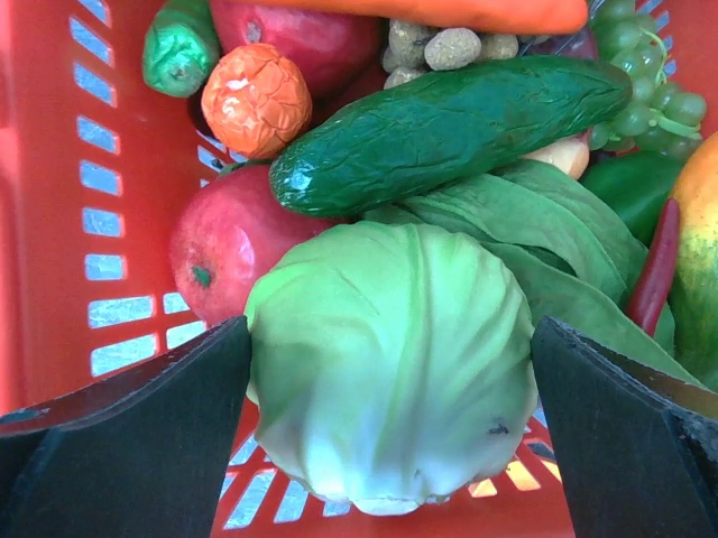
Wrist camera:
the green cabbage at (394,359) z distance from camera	12.8 cm
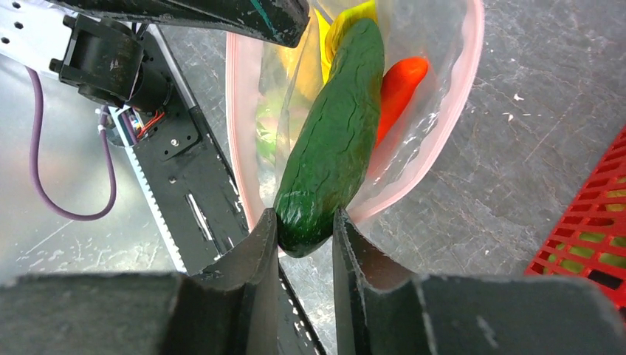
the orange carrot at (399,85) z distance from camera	19.2 cm
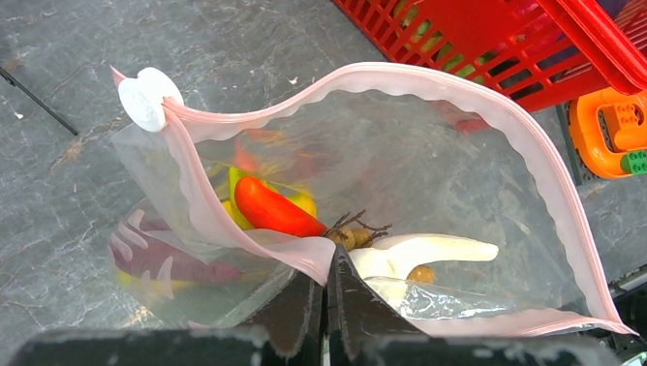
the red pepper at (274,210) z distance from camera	21.4 cm
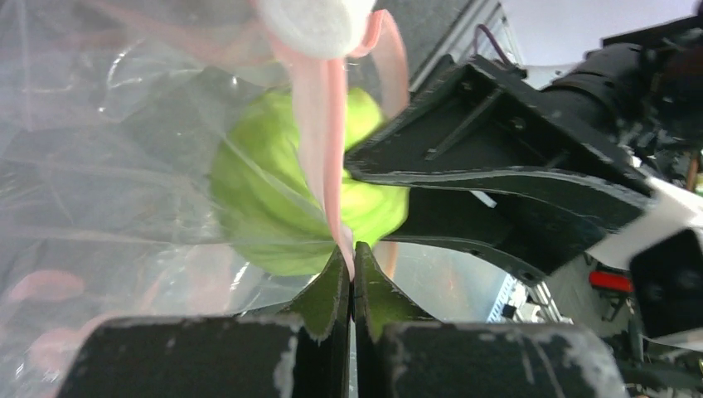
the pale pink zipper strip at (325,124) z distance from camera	13.2 cm
